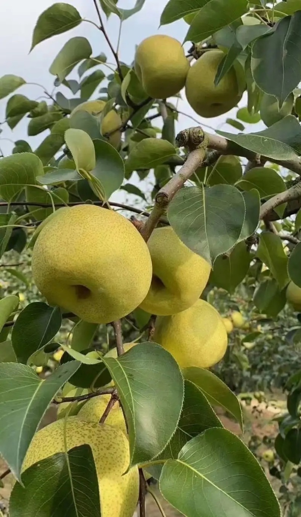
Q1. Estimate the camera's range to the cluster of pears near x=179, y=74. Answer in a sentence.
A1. Along the camera's viewing axis, the cluster of pears near x=179, y=74 is 97.8 cm out.

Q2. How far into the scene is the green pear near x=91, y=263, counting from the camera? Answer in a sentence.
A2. Measured from the camera, the green pear near x=91, y=263 is 54.6 cm away.

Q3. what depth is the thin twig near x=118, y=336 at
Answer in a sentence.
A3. In this image, the depth of the thin twig near x=118, y=336 is roughly 62.0 cm.

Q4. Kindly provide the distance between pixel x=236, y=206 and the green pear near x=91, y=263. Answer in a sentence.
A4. The Euclidean distance from pixel x=236, y=206 to the green pear near x=91, y=263 measures 13.2 cm.

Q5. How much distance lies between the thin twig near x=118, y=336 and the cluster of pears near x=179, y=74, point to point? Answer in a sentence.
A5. A straight line from the thin twig near x=118, y=336 to the cluster of pears near x=179, y=74 would be 47.7 cm long.

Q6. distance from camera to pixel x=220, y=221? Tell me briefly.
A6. Pixel x=220, y=221 sits 58.9 cm from the camera.

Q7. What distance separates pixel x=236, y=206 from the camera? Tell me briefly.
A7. The camera depth at pixel x=236, y=206 is 59.7 cm.

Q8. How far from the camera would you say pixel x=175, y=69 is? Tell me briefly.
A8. The depth of pixel x=175, y=69 is 97.5 cm.

